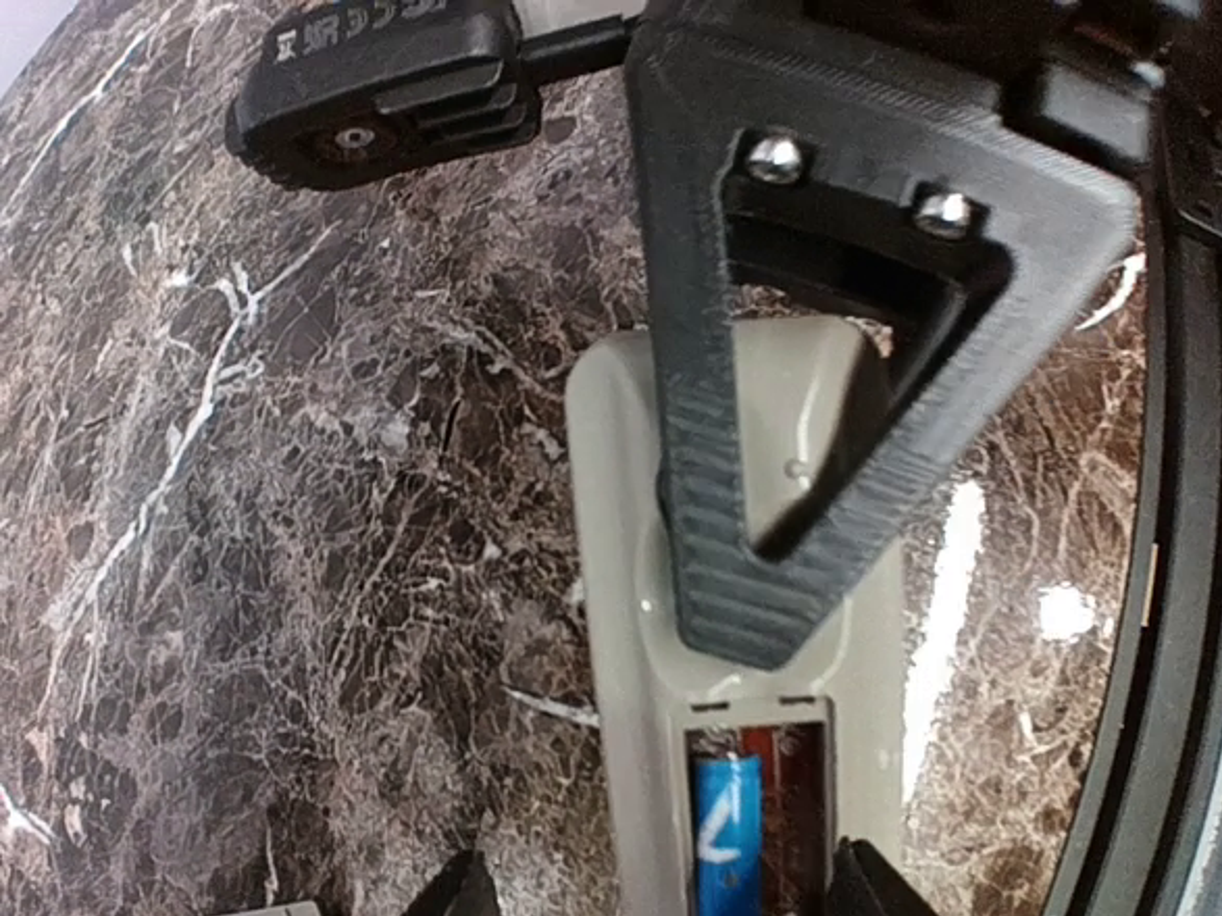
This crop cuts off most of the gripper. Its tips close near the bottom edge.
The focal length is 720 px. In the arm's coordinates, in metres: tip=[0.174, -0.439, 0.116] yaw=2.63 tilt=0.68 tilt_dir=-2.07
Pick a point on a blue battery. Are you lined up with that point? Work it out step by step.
Blue battery: at (729, 785)
Spot straight below the gripper: (666, 864)
Gap right in the picture ≈ 0.010 m
Gap up in the picture ≈ 0.013 m
Picture right, in the arm's axes = (cos(yaw), sin(yaw)) = (cos(2.63), sin(2.63)) = (-0.872, 0.490)
Picture up, in the arm's axes = (-sin(yaw), cos(yaw)) = (-0.490, -0.872)
Move = gap right · picture right + gap up · picture up = 0.010 · (-0.872, 0.490) + 0.013 · (-0.490, -0.872) = (-0.015, -0.006) m
New position = tip + move = (0.174, -0.439) + (-0.015, -0.006) = (0.159, -0.445) m
Length of the move = √((-0.015)² + (-0.006)²) = 0.016 m
Lined up (within 0.02 m)? 0.016 < 0.02, so yes
